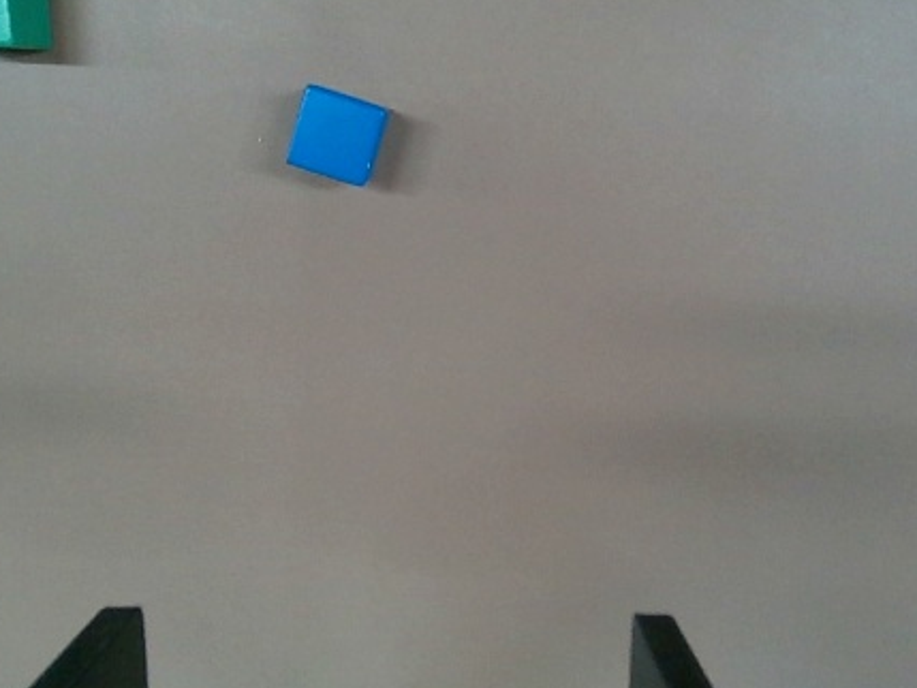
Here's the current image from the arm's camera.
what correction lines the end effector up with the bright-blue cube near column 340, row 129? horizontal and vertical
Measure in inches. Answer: 2.1 to the left and 5.5 up
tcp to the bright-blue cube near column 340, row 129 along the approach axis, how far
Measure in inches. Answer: 13.9
